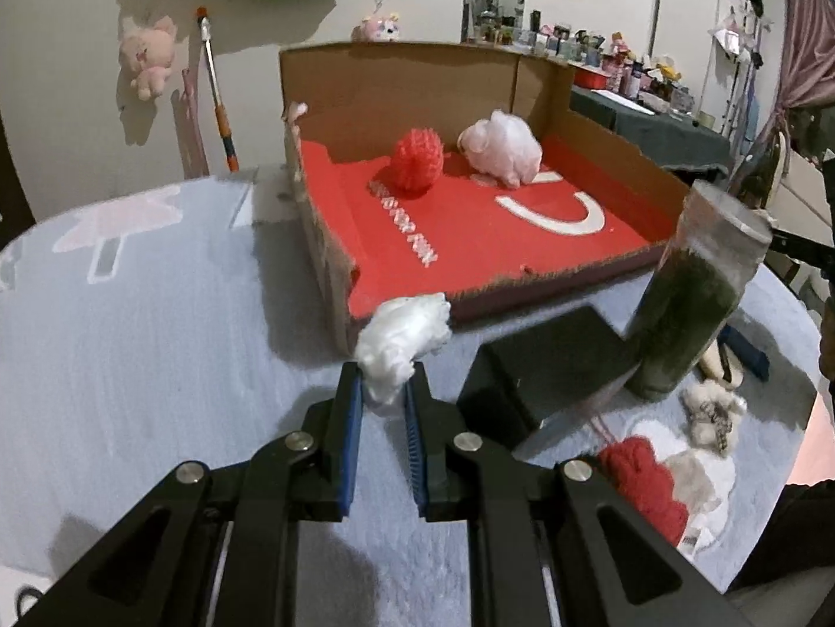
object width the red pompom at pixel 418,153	4.9cm
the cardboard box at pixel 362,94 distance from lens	34.8cm
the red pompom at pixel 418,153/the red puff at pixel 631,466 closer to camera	the red puff
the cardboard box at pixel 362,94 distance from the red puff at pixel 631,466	39.0cm
